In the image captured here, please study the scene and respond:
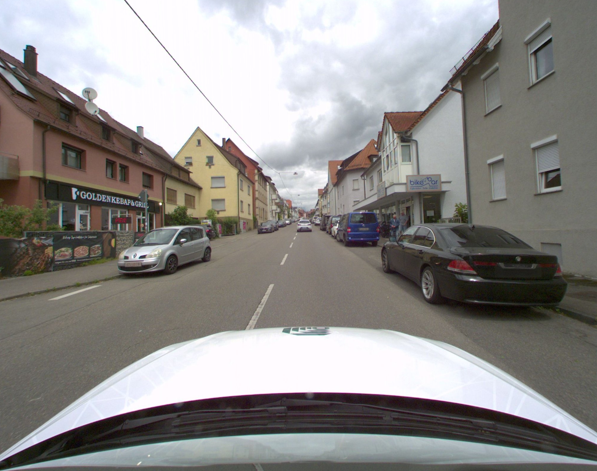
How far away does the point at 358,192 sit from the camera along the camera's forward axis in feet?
130

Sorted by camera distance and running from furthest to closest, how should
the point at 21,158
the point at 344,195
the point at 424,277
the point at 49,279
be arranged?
1. the point at 344,195
2. the point at 21,158
3. the point at 49,279
4. the point at 424,277

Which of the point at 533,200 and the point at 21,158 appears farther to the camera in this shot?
the point at 21,158

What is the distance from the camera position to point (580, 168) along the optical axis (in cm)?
649

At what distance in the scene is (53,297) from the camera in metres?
7.03

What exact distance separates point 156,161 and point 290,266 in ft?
85.2

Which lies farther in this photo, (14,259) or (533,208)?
(14,259)

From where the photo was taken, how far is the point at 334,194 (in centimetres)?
5945

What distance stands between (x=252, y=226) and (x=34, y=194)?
1247 inches

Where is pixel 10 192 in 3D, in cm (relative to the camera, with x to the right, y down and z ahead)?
(-1399, -208, 1406)

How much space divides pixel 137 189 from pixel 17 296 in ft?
56.9

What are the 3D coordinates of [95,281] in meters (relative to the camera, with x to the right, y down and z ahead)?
(-6.09, 1.33, 8.81)

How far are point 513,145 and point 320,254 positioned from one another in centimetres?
772

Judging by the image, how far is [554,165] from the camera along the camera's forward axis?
23.8ft

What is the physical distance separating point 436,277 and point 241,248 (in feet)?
44.3

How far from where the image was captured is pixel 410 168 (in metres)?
17.1

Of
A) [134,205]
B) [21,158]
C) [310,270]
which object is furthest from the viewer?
[134,205]

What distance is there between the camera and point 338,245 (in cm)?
1696

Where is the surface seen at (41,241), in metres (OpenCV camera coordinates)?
(-8.76, 0.19, 9.97)

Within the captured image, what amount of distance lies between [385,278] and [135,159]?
24.2 meters

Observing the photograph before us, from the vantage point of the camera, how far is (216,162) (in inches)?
1437

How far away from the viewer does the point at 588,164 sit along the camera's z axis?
6295 mm
